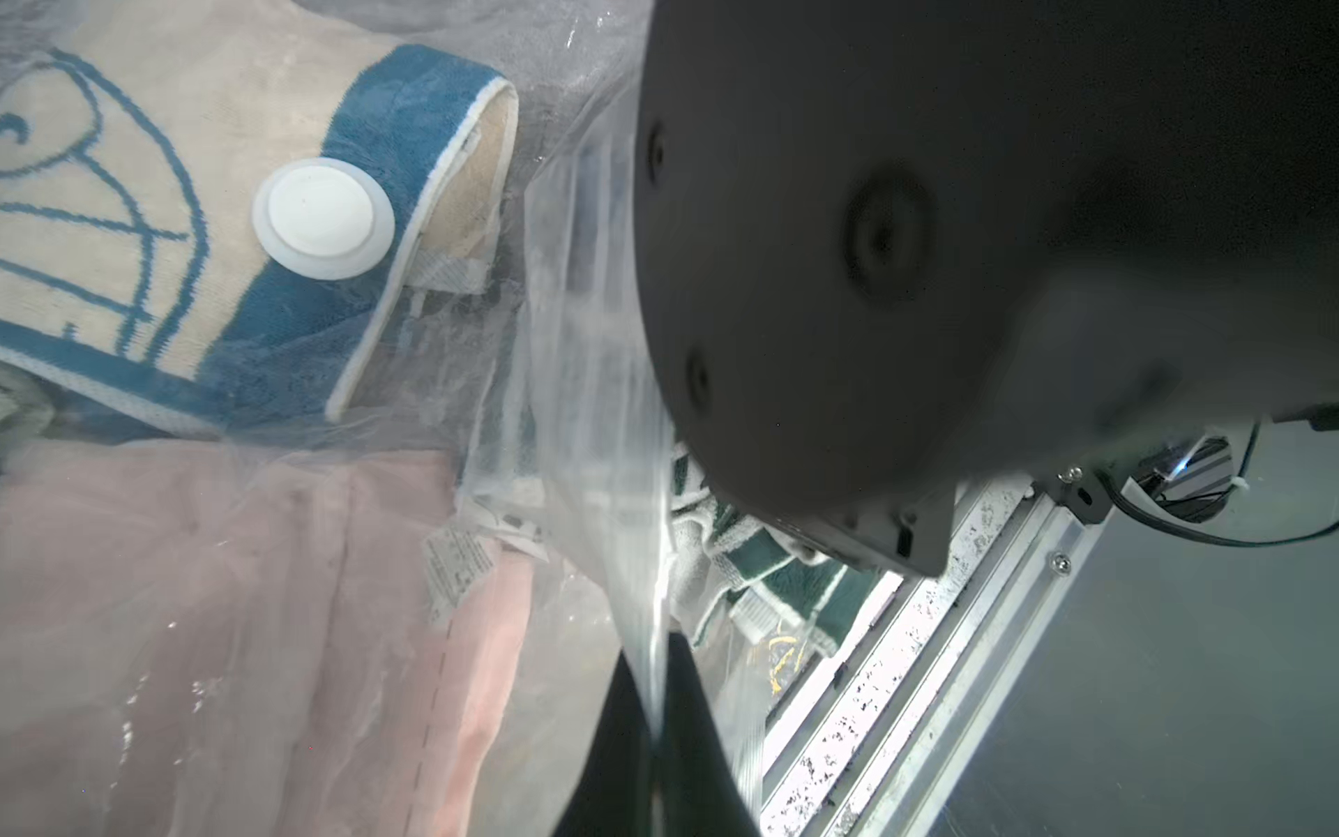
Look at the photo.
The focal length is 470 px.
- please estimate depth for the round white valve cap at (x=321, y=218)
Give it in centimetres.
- 22.5 cm.
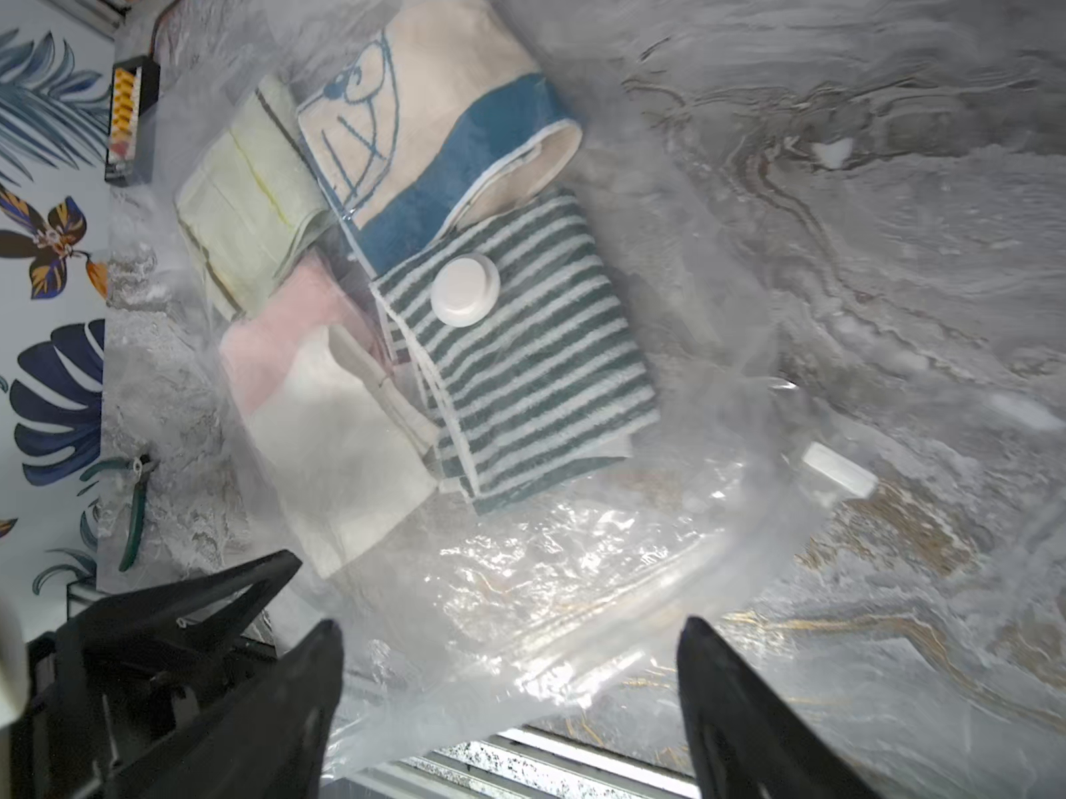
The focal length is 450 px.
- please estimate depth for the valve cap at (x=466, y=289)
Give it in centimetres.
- 34.2 cm.
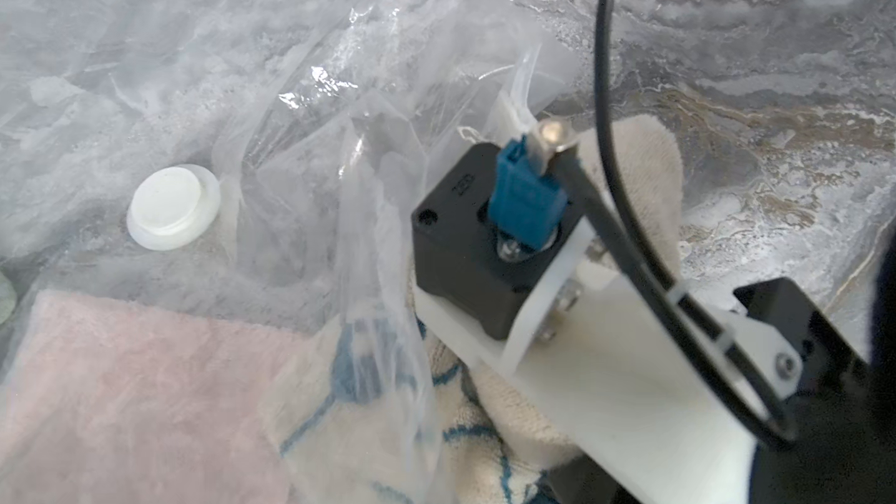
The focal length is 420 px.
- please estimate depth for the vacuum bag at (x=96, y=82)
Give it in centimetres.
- 27.1 cm.
